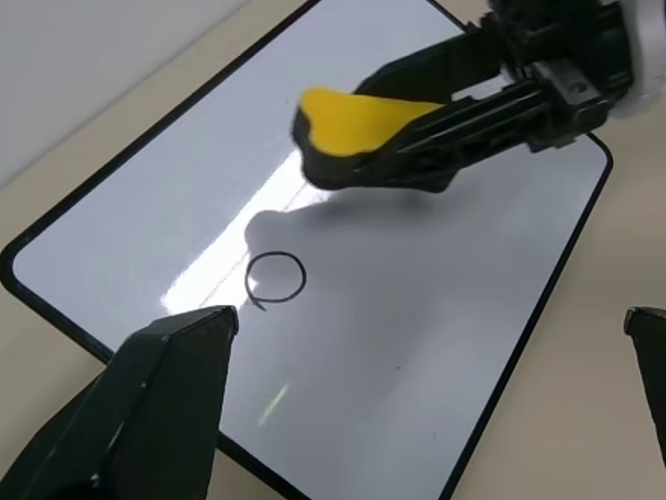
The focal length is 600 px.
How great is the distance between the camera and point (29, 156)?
0.561 metres

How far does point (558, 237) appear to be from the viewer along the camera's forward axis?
318 mm

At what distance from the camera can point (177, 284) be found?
0.244m

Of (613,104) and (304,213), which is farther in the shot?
(304,213)

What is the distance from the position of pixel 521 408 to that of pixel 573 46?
15.8cm

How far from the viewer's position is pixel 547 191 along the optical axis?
0.329 meters

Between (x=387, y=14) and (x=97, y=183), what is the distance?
0.186m

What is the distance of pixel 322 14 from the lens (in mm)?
321

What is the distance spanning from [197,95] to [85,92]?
0.358 m

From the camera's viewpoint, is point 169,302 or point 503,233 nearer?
point 169,302

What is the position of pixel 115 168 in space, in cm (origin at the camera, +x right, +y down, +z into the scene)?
(-8.8, -3.3, 25.4)

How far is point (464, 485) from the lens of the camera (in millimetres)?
252

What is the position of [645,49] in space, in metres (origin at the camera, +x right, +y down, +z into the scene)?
(0.109, -0.070, 0.202)

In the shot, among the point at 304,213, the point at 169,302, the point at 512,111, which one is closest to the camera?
the point at 512,111

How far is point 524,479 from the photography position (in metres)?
0.246

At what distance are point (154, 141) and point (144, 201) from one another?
2.9 cm

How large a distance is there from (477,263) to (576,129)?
0.325 ft

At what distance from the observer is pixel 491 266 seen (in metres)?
0.296

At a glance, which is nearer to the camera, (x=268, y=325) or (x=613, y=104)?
(x=613, y=104)

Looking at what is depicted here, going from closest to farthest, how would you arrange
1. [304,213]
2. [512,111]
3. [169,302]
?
1. [512,111]
2. [169,302]
3. [304,213]

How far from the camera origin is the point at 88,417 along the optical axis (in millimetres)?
66

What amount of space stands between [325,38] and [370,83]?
87 millimetres

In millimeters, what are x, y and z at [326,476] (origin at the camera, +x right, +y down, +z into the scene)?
(-2, 89, 234)
